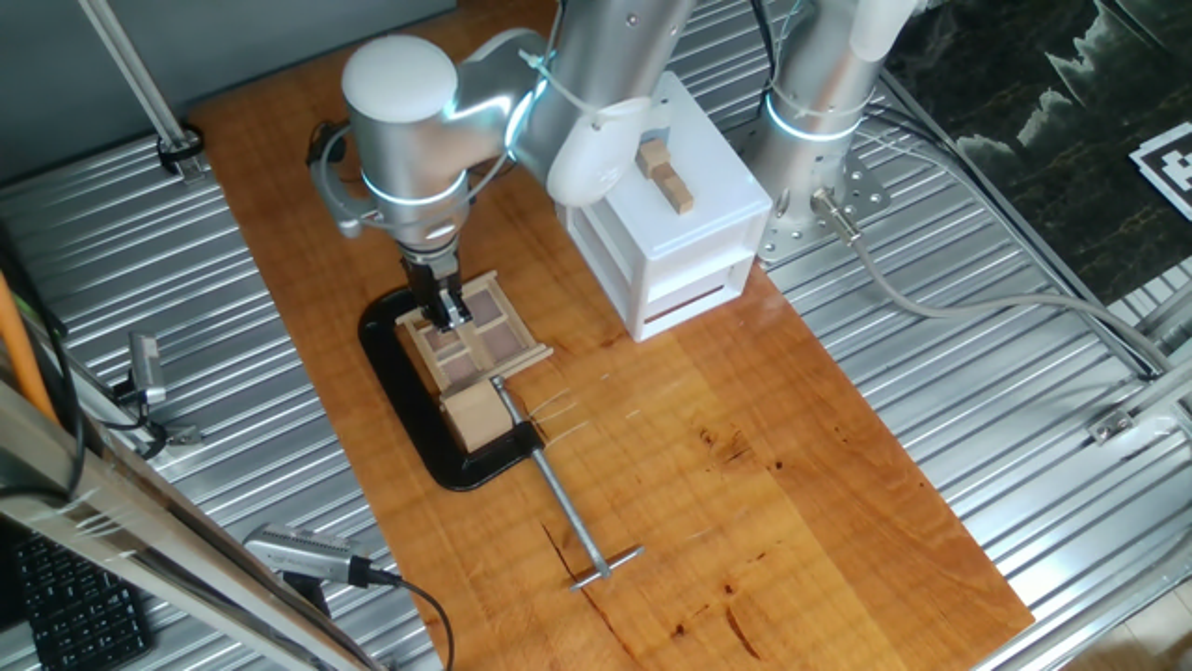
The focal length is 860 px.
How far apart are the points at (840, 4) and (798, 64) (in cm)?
11.0
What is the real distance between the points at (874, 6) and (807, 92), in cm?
15.4
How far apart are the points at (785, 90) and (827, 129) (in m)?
0.074
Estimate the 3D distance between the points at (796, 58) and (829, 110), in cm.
7.8
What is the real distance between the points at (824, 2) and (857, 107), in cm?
16.7
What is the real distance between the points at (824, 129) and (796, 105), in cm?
4.9
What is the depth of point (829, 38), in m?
0.955
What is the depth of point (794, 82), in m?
1.030
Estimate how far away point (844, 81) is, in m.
0.997
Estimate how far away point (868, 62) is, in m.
0.978
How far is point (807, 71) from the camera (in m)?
1.005
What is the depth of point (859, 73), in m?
0.990
